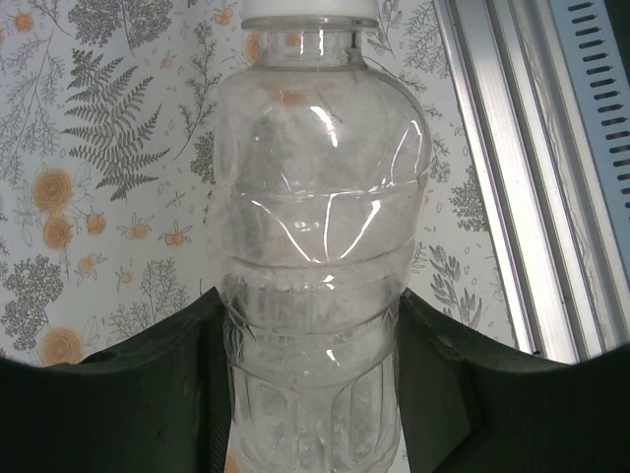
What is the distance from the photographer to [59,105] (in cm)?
36.4

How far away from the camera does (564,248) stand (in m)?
0.297

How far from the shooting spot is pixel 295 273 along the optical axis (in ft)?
0.281

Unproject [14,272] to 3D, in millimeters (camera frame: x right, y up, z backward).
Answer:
(-274, -32, -353)

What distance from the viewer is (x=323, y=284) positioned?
0.087m

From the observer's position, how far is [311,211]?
8.3cm

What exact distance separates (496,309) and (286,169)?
272 mm

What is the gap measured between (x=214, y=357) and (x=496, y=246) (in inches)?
10.41

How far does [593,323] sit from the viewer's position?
0.949 ft

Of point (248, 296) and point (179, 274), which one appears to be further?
point (179, 274)

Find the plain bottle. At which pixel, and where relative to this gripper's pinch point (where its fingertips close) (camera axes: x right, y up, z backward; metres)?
(320, 217), offset (0.001, 0.023, 0.065)

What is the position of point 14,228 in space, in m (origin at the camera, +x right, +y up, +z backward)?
(-0.278, 0.009, -0.357)

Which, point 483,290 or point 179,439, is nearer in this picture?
point 179,439

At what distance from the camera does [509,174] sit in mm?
307

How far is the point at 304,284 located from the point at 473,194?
0.263 m

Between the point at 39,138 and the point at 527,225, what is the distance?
441 millimetres

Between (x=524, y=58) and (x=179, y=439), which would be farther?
(x=524, y=58)

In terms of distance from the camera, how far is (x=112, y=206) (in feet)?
1.137
